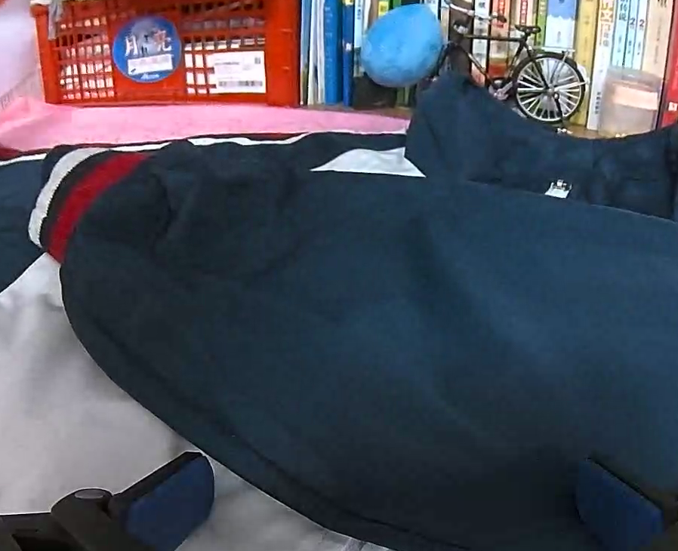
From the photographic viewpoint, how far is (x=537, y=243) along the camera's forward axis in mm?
204

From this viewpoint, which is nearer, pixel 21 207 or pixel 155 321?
pixel 155 321

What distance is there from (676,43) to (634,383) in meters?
0.39

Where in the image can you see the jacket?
(462, 323)

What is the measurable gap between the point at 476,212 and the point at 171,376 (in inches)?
5.25

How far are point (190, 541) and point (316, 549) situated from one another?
3.3cm

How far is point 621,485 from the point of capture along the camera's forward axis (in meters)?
0.10

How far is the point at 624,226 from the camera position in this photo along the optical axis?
0.20 metres

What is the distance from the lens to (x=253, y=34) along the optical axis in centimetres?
50.3

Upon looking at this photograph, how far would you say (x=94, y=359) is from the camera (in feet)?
0.58

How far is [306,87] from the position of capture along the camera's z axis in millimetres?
525

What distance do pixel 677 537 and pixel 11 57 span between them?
744 millimetres

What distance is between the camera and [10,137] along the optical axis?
50.6 centimetres

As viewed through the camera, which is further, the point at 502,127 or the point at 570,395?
the point at 502,127

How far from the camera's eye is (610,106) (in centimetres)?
43.7

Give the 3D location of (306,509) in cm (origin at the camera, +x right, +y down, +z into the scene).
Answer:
(-0.9, 5.8, 13.3)

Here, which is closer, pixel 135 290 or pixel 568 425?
pixel 568 425

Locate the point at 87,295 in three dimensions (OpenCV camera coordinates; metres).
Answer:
(-0.089, 0.005, 0.187)
